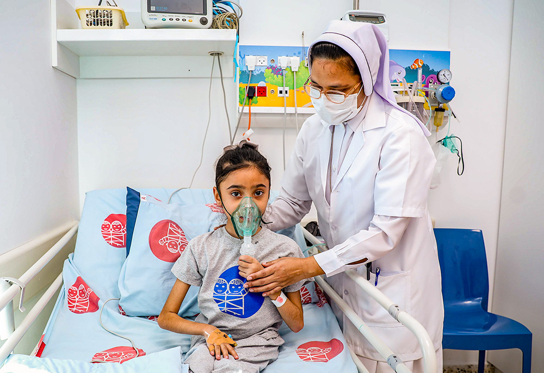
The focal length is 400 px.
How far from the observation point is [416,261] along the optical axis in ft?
4.79

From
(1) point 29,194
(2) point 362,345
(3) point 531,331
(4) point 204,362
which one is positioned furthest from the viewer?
(3) point 531,331

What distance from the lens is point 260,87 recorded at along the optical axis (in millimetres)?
2207

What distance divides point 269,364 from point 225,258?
372mm

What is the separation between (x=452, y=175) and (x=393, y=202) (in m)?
1.38

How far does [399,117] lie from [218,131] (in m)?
1.17

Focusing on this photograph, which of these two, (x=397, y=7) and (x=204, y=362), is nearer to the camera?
(x=204, y=362)

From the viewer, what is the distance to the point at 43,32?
189 cm

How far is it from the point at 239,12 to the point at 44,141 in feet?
3.97

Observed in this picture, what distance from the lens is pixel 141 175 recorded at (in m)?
2.32

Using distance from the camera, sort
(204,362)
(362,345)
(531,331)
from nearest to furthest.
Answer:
(204,362) → (362,345) → (531,331)

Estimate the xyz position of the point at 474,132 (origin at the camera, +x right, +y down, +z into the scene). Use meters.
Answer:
(1.24, -0.33, 2.47)

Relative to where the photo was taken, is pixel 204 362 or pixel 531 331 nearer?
pixel 204 362

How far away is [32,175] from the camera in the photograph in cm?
180

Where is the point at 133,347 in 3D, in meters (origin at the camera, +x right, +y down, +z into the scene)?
(-0.49, 0.57, 1.42)

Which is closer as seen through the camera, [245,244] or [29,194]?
[245,244]

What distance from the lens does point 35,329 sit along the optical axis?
1.83 metres

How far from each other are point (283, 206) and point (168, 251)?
0.54 meters

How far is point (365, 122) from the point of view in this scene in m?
1.47

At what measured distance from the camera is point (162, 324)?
1.36 meters

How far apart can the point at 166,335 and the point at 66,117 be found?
1.29 metres

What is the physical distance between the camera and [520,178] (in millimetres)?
2371

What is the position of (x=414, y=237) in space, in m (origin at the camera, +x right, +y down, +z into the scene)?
(0.52, 0.19, 1.46)
